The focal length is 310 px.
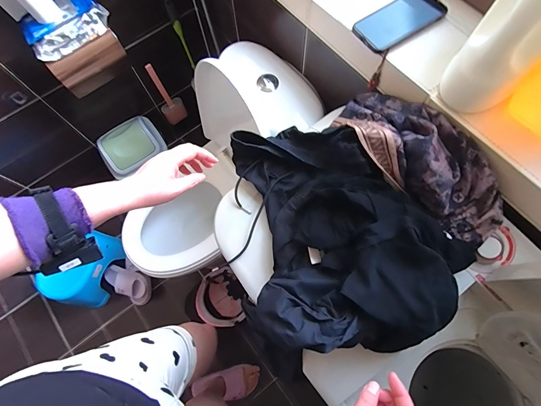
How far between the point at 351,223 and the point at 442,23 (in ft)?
1.33

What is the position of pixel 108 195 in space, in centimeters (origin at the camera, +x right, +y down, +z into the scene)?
(-21.3, -1.0, 40.4)

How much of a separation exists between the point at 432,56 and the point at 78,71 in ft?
3.07

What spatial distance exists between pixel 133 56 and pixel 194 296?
90.1 centimetres

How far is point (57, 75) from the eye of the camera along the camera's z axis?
880mm

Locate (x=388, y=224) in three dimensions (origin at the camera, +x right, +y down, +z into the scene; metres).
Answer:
(0.168, 0.031, 0.436)

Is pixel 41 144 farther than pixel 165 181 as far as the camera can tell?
Yes

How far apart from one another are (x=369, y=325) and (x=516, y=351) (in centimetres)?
28.5

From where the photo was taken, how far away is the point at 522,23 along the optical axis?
35.0 centimetres

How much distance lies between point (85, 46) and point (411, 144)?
0.90 m

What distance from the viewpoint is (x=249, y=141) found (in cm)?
57.7

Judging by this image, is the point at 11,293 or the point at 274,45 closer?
the point at 274,45

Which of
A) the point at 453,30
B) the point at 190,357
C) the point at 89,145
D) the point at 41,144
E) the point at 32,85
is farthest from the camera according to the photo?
the point at 89,145

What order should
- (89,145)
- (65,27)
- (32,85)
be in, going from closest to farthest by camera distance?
(65,27), (32,85), (89,145)

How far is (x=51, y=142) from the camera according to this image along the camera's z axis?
1.13 meters

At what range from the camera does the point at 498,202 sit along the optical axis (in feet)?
1.60

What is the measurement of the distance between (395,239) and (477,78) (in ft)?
0.83

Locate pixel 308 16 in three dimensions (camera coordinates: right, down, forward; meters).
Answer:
(0.078, -0.376, 0.621)

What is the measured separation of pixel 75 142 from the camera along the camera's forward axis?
1187 millimetres

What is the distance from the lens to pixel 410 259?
414 millimetres

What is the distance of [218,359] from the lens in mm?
1281

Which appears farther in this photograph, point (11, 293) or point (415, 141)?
point (11, 293)

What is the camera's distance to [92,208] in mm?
382
